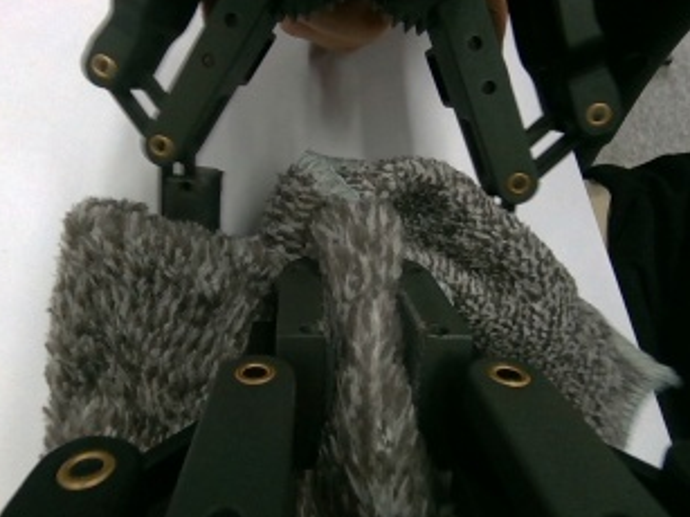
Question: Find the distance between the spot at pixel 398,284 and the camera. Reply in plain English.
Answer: The camera is separated from the spot at pixel 398,284 by 84 mm.

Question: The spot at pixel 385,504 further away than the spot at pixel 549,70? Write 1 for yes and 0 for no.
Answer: 0

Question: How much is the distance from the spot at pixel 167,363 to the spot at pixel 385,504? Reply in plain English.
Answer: The distance separating the spot at pixel 167,363 and the spot at pixel 385,504 is roughly 44 mm.

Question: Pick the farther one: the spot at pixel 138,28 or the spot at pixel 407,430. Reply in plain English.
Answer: Of the two, the spot at pixel 138,28 and the spot at pixel 407,430, the farther is the spot at pixel 138,28.

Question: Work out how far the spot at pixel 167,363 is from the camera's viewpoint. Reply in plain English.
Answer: The range from the camera to the spot at pixel 167,363 is 84 mm.

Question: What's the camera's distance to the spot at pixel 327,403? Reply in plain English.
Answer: The distance from the camera to the spot at pixel 327,403 is 72 mm.

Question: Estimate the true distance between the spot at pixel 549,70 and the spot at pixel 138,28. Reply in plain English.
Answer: Measured point to point, the spot at pixel 549,70 and the spot at pixel 138,28 are 98 mm apart.

